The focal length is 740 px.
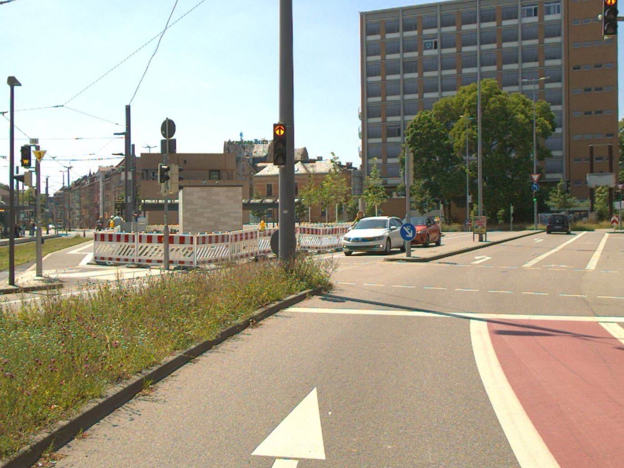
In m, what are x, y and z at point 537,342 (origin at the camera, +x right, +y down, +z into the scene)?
(2.82, 1.29, 9.40)

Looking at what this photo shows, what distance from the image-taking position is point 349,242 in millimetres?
29359

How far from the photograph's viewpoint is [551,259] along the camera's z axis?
25.6m

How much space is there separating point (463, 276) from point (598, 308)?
5.97 m

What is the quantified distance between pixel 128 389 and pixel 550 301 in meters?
9.82

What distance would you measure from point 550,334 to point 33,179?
15.2 metres

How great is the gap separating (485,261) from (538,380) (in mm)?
17935

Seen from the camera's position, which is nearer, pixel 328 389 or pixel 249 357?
pixel 328 389

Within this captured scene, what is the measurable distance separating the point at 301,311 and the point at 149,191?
50673 mm

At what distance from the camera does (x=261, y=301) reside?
38.5ft

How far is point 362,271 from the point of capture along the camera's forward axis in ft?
67.5

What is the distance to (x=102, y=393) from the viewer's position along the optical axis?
571 centimetres

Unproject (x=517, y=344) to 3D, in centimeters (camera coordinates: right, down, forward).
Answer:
(252, 130, 926)

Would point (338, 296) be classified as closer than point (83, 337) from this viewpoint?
No

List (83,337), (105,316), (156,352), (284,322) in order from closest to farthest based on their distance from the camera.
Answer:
(83,337) < (156,352) < (105,316) < (284,322)

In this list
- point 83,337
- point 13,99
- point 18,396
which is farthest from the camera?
point 13,99

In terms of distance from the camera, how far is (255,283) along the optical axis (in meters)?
11.7

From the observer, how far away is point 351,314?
38.4ft

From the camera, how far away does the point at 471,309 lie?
12.6 metres

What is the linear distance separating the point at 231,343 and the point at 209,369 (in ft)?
4.27

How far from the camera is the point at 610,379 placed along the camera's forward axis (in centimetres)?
742

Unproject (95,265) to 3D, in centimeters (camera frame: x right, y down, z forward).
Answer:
(-731, 101, 2466)

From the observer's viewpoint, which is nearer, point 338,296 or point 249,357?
point 249,357
